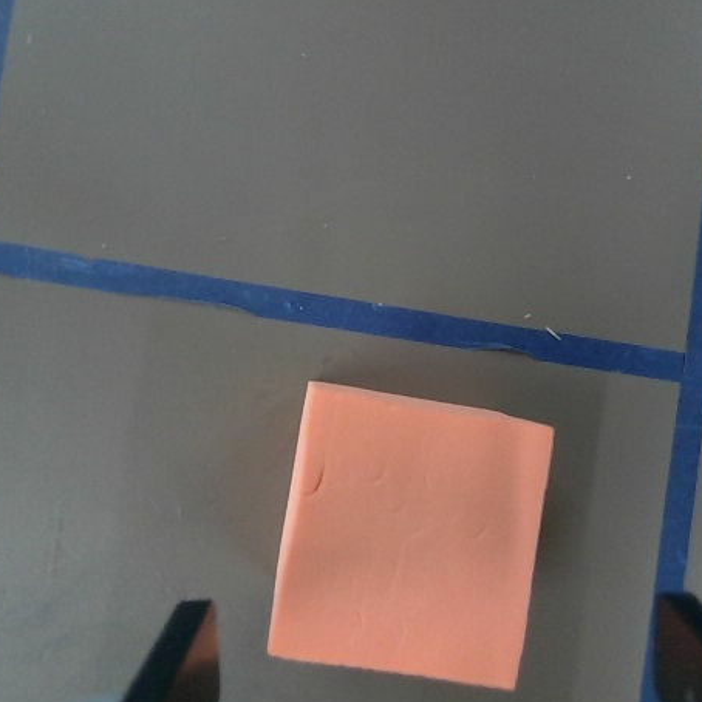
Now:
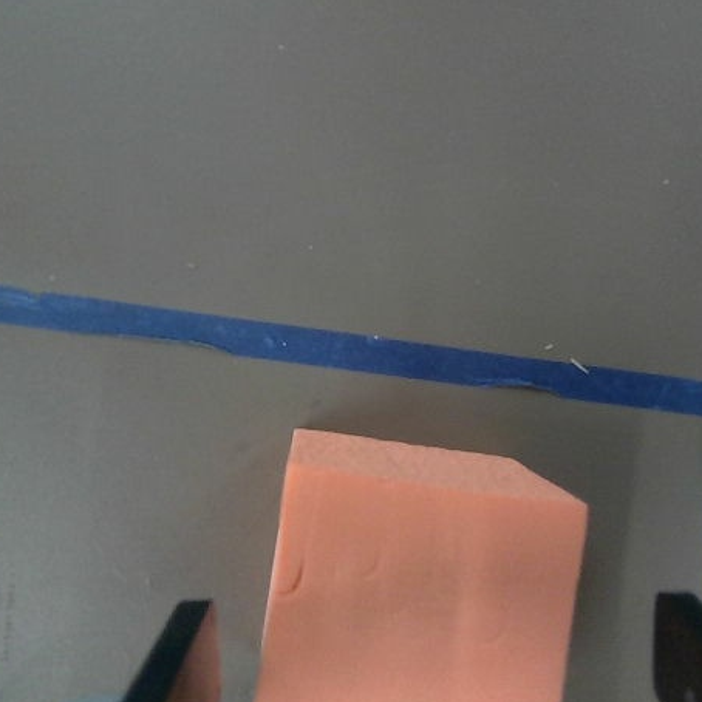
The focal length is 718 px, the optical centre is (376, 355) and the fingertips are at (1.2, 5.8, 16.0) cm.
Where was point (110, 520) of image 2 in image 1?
[148, 456]
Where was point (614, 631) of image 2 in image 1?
[580, 561]
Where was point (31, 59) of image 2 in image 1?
[89, 59]
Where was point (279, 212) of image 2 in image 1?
[299, 195]
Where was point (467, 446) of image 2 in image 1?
[457, 399]
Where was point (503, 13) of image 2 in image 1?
[495, 30]
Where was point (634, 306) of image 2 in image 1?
[601, 284]
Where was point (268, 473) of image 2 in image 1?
[285, 418]
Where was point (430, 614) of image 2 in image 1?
[425, 511]
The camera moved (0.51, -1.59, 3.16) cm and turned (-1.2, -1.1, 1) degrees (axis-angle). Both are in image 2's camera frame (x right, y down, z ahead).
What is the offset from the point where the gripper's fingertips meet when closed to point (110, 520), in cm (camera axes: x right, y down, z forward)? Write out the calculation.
In image 1: (148, 456)
Lens distortion: small
Corrected for the turn = (148, 456) rotated by (1.2, 1.1, -1) degrees = (165, 444)
Shift in y = 444 - 520 = -76 px
Pixels from centre = 444 - 355 = 89 px
Depth = (focal length * move down - pixels from centre * move ahead) / shift = (718 * (-1.59) - 89 * 3.16) / (-76) = (-1141.62 - 281.24) / (-76) = -1422.86 / (-76) = 18.7 cm
Right of the camera = (x - centre x) * depth / focal length = (110 - 376) * 18.7 / 718 = -6.9 cm
Down from the camera = (y - centre y) * depth / focal length = (520 - 355) * 18.7 / 718 = 4.3 cm
From the fingertips = (right, down, depth) - fingertips = (-6.9, 4.3, 18.7) - (1.2, 5.8, 16.0) = (-8.1, -1.5, 2.7) cm
Between the fingers? no
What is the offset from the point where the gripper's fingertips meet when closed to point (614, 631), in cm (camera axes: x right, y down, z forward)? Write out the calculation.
In image 1: (580, 561)
Lens distortion: small
Corrected for the turn = (580, 561) rotated by (1.2, 1.1, -1) degrees = (597, 542)
Shift in y = 542 - 631 = -89 px
Pixels from centre = 542 - 355 = 187 px
Depth = (focal length * move down - pixels from centre * move ahead) / shift = (718 * (-1.59) - 187 * 3.16) / (-89) = (-1141.62 - 590.92) / (-89) = -1732.54 / (-89) = 19.5 cm
Right of the camera = (x - centre x) * depth / focal length = (614 - 376) * 19.5 / 718 = 6.5 cm
Down from the camera = (y - centre y) * depth / focal length = (631 - 355) * 19.5 / 718 = 7.5 cm
From the fingertips = (right, down, depth) - fingertips = (6.5, 7.5, 19.5) - (1.2, 5.8, 16.0) = (5.3, 1.7, 3.5) cm
Between the fingers? no
